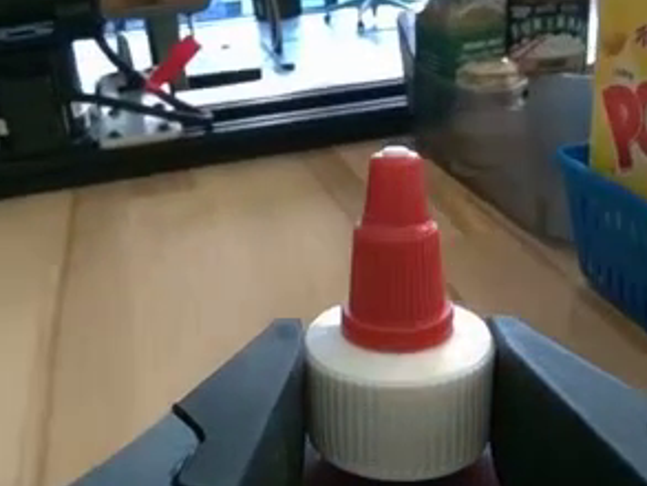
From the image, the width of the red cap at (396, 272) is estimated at 1.1 cm.
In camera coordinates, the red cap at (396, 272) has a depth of 8.8 cm.
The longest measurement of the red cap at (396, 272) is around 2.5 cm.
